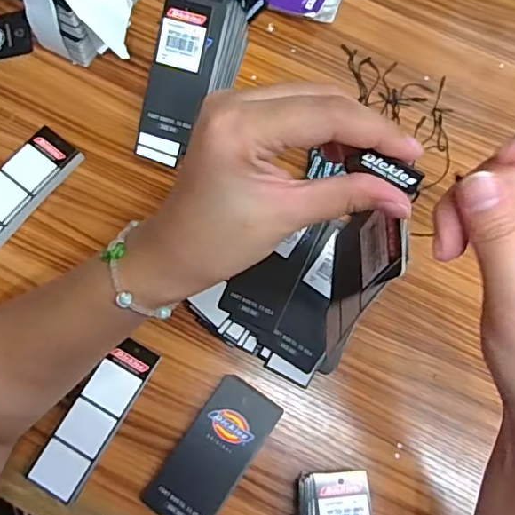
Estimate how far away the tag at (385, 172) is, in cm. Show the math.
Edges: (345, 155), (420, 185)
Real size ≈ 3.2 cm
Apparent size = √((420 - 345)² + (185 - 155)²) = 81 px
Focal length ≈ 530 px
Depth = focal length · real size / apparent size = 530 · 3.2 / 81 = 20.9 cm
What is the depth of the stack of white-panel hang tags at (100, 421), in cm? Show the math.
Edges: (141, 345), (46, 492)
Real size ≈ 13.0 cm
Apparent size = √((141 - 46)² + (492 - 345)²) = 175 px
Depth = focal length · real size / apparent size = 530 · 13.0 / 175 = 39.4 cm
